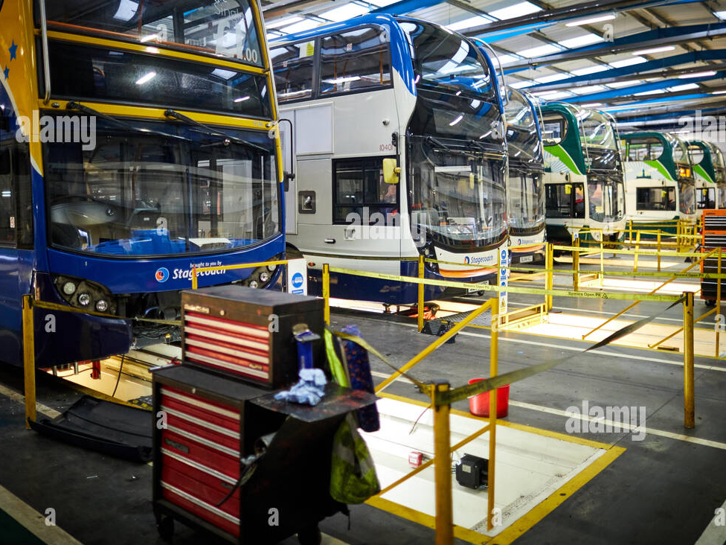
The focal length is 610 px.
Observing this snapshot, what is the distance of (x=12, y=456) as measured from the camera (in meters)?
4.95

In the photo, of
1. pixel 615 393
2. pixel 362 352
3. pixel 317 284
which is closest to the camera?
pixel 362 352

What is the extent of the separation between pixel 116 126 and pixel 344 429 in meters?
4.19

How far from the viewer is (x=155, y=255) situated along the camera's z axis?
20.4 ft

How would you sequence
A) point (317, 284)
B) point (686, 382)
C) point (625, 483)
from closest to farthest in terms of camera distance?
point (625, 483) < point (686, 382) < point (317, 284)

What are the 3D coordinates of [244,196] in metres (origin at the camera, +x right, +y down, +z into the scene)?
(-1.38, -0.88, 7.12)

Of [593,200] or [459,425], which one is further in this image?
[593,200]

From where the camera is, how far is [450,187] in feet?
33.4

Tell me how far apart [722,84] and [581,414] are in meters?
28.9

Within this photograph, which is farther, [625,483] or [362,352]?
[625,483]

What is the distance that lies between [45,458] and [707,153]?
3214 cm

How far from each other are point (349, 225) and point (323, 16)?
33.2 feet

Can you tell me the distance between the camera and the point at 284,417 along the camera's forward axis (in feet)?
10.6

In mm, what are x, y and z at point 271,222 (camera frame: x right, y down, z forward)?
(-1104, -604, 7410)

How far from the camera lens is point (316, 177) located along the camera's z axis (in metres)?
10.9

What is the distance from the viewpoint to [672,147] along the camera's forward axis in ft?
83.8

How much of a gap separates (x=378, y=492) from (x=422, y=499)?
1.08 meters

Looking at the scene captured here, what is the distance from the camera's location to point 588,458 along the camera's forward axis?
4835 mm

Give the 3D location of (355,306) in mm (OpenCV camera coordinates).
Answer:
(-153, 693, 12490)

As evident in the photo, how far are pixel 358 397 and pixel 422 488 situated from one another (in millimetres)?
1592

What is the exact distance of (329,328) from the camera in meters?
3.60

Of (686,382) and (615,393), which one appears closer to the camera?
(686,382)

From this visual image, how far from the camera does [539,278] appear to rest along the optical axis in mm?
16269
